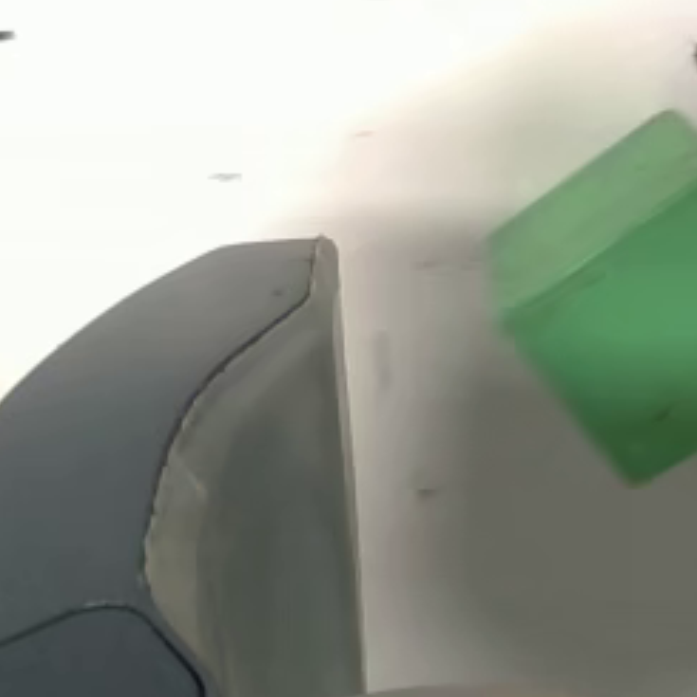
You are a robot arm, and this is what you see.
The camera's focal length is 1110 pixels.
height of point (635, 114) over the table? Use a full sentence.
Measured up from the table, point (635, 114) is at 0.0 cm.
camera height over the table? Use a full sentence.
The camera is 20.1 cm above the table.
